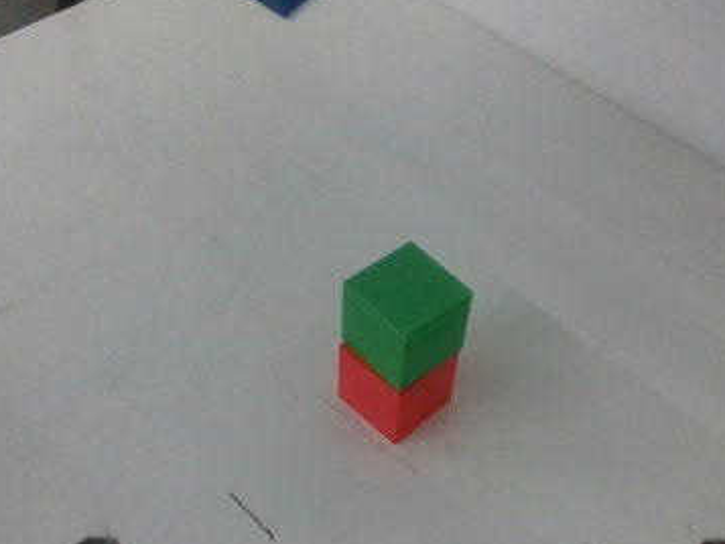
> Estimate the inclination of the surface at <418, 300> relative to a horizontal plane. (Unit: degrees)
2
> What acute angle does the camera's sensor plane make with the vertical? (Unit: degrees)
49
